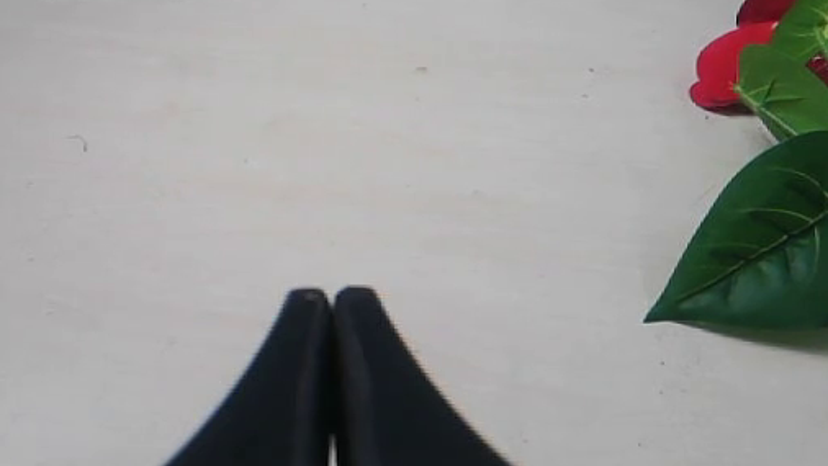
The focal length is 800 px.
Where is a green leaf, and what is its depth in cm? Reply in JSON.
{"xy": [761, 265], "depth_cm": 33.0}
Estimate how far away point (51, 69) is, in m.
0.488
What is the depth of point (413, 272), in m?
0.357
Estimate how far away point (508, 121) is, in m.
0.454
